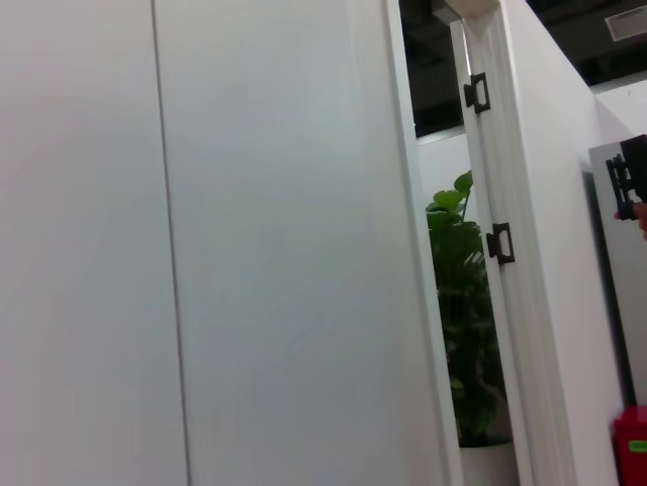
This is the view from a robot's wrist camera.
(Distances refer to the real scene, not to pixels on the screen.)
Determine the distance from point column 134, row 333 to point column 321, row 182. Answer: 14.8in
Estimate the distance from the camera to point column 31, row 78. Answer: 18.2in
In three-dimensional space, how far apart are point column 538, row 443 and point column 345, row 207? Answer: 50.8in
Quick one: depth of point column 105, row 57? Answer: 20.8in
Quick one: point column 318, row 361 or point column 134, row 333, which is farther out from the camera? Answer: point column 318, row 361
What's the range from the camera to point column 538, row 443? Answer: 71.8in
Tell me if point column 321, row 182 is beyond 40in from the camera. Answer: no
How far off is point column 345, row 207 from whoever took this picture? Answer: 34.3in
